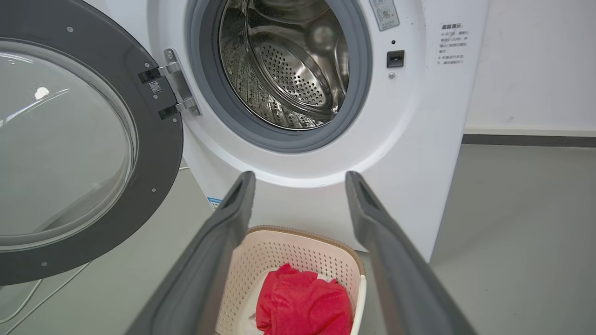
Using depth, how far is point <335, 161> from point <535, 34>?
a: 78 cm
b: 113 cm
c: 164 cm
Answer: a
Is point <226, 159> more in the foreground than point <160, 192>?
a: Yes
b: No
Answer: b
Along the viewing direction, how far away is point <321, 274>?
a: 55 cm
b: 27 cm
c: 19 cm
d: 39 cm
Answer: a
Report the depth value at point <535, 34>.
a: 43 cm
b: 65 cm
Answer: b
Let me know the depth of point <346, 163>.
a: 46 cm
b: 86 cm
Answer: a
